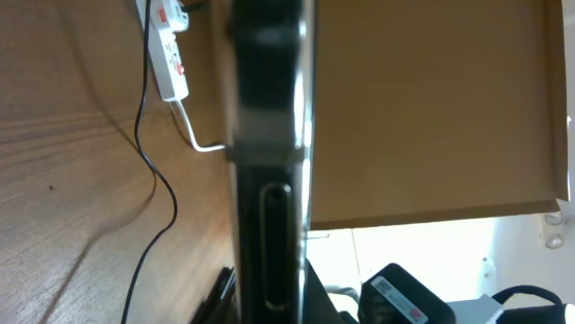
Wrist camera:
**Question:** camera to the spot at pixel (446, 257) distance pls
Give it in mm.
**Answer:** 2487

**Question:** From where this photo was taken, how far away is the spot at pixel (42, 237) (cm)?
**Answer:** 29.1

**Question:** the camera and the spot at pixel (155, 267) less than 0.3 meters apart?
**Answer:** No

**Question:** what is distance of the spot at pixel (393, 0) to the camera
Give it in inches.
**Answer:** 31.1

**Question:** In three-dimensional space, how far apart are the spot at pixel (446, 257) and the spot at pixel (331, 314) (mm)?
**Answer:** 2768

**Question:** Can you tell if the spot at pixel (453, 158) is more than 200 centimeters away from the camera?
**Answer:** No

